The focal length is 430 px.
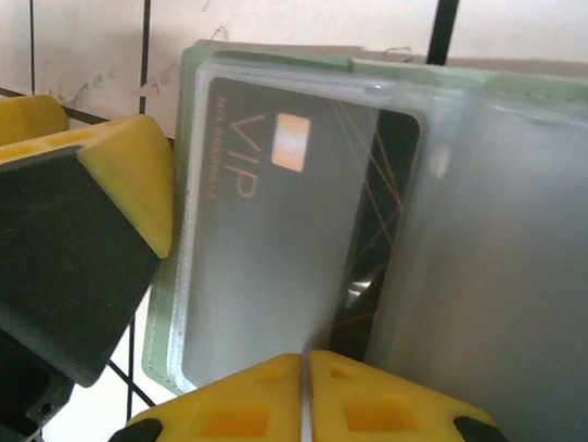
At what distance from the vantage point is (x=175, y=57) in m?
0.13

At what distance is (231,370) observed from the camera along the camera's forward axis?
0.399ft

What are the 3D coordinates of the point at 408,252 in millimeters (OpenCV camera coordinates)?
(22, 6, 84)

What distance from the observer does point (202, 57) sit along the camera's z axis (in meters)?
0.12

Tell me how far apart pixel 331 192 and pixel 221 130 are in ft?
0.12

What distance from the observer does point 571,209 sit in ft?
0.21

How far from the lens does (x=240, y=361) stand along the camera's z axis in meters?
0.12

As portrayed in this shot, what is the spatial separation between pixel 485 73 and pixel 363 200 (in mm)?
32

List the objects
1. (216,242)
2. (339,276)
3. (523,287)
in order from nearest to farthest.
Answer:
(523,287) < (339,276) < (216,242)

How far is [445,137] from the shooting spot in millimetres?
77

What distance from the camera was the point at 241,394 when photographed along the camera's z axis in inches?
2.83

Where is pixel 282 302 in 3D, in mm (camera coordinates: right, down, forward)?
(-3, 20, 106)

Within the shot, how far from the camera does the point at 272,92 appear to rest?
0.330 feet

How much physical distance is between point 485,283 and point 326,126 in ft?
0.15

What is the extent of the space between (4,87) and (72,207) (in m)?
0.19

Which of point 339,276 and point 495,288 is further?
point 339,276

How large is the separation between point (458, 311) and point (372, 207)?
0.084 feet

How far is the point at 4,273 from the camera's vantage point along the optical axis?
0.09m

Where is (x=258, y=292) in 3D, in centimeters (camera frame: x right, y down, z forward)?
(-0.9, 1.8, 11.0)

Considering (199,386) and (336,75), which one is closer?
(336,75)

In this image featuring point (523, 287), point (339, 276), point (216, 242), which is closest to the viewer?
point (523, 287)

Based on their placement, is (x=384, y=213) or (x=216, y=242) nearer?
(x=384, y=213)
